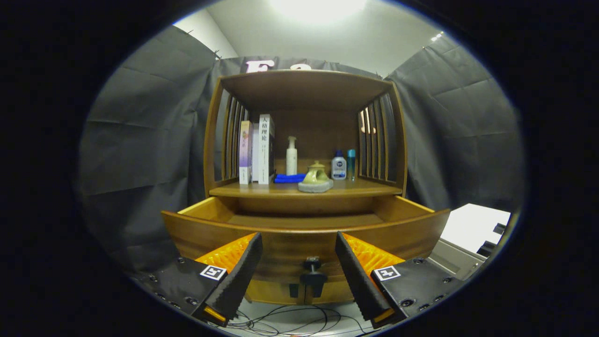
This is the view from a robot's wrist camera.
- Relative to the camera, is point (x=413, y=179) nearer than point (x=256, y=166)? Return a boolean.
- false
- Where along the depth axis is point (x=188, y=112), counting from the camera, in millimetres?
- 725mm
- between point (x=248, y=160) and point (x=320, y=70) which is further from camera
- point (x=248, y=160)
